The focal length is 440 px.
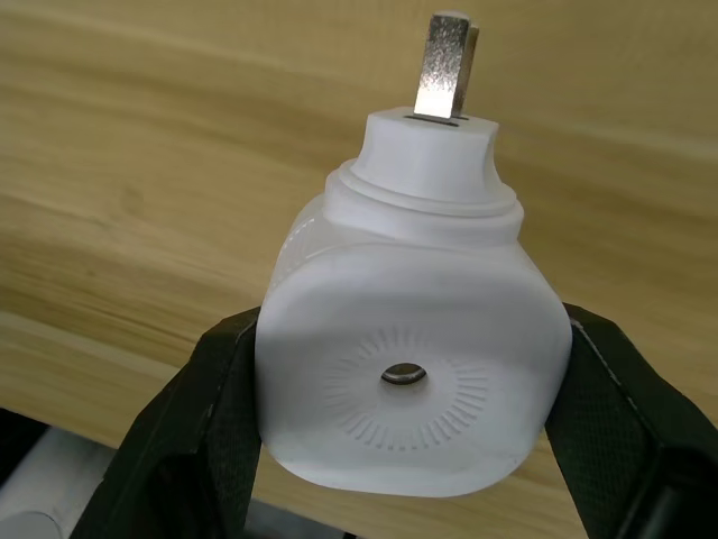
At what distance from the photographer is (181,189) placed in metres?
0.189

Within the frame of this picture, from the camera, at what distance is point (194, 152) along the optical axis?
0.183m

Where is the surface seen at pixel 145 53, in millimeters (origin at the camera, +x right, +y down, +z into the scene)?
(-87, -89, 176)

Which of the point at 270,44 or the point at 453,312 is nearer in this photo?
the point at 453,312

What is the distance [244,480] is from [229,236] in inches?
5.18

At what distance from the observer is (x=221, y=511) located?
63 mm

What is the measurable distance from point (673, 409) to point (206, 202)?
175mm

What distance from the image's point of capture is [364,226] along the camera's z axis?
73 millimetres

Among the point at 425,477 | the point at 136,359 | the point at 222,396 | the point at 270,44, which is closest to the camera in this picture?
the point at 222,396

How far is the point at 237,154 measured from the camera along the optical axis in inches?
7.08

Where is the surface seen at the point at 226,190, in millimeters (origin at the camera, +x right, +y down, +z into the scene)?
(-56, -34, 185)

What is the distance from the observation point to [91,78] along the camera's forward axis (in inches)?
7.20

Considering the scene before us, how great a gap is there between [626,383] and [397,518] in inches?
6.44

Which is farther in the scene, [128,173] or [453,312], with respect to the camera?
[128,173]

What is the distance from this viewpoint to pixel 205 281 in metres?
0.199

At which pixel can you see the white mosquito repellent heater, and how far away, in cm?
[410,357], 7.6 cm

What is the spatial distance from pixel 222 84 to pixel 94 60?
58 millimetres

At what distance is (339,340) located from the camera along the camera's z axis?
0.073 meters
